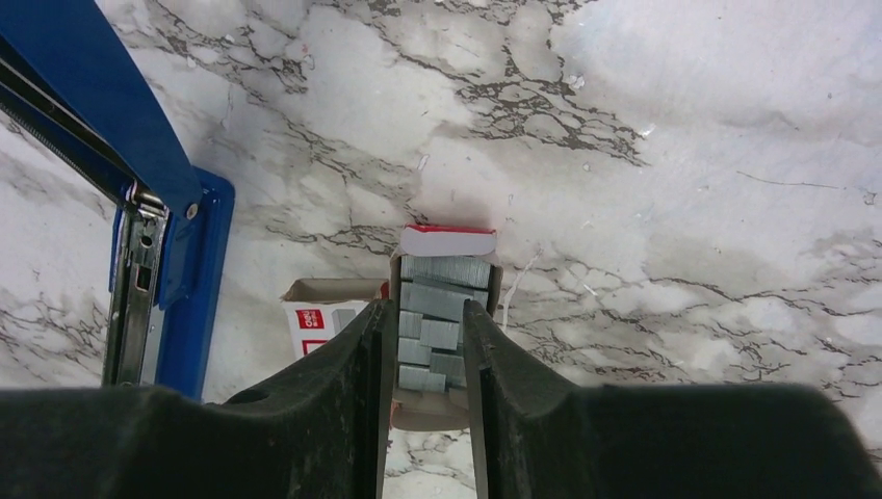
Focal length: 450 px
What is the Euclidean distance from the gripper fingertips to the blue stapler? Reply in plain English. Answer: approx 10.4 centimetres
